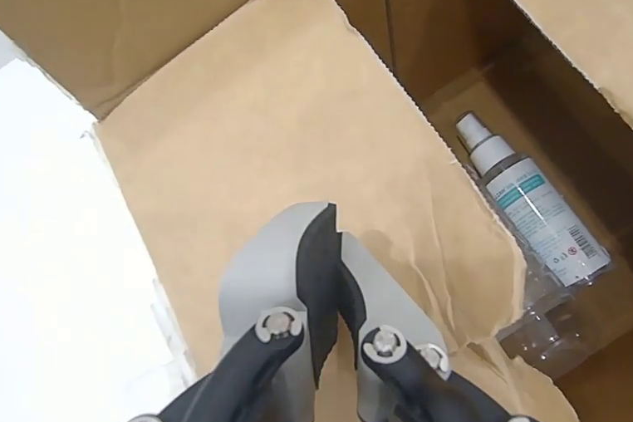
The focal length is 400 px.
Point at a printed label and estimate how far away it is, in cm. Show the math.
Location: (521, 190)
Edge pixels: (505, 171), (590, 276)
Size in pixels = sqrt((590 - 505)^2 + (276 - 171)^2) = 135 px
True size: about 8.4 cm
Distance = focal length * true size / size in pixels = 400 * 8.4 / 135 = 24.9 cm
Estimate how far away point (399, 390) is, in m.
0.078
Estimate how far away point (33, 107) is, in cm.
39.9
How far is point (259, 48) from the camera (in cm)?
16.7
